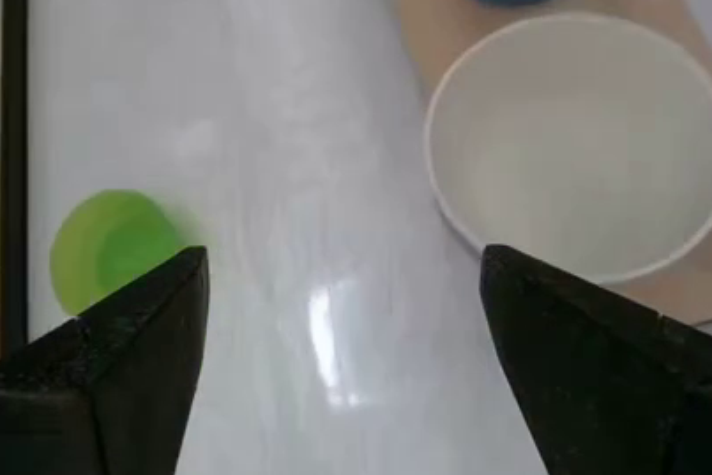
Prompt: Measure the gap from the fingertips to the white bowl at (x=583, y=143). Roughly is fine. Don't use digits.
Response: Two hundred eighty-nine millimetres

